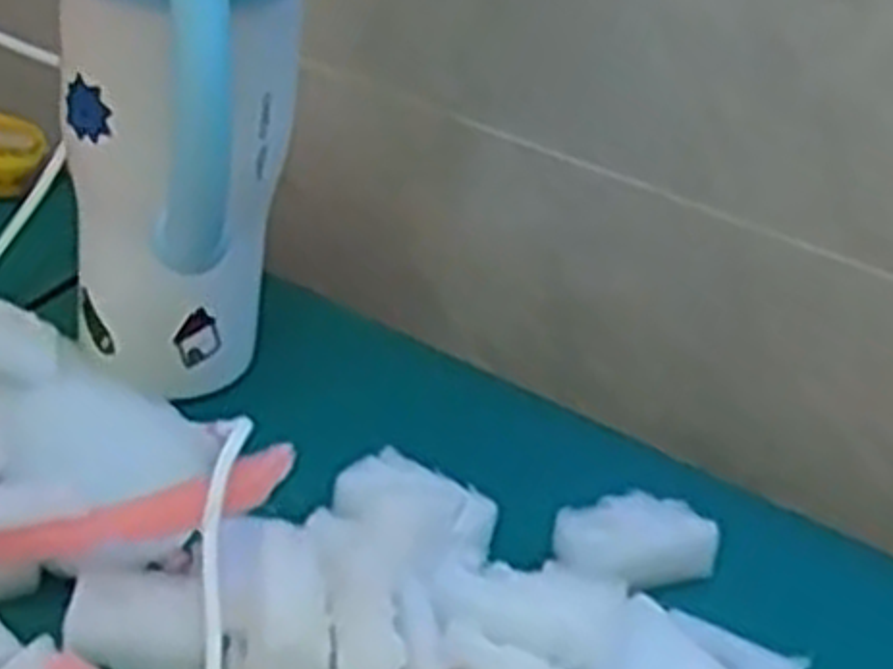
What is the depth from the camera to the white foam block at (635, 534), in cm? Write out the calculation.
Edges: (555, 519), (715, 559)
True size parallel to the image plane ≈ 6.1 cm
Size in pixels = sqrt((715 - 555)^2 + (559 - 519)^2) = 165 px
Focal length ≈ 1490 px
Depth = focal length * true size / size in pixels = 1490 * 6.1 / 165 = 55.1 cm
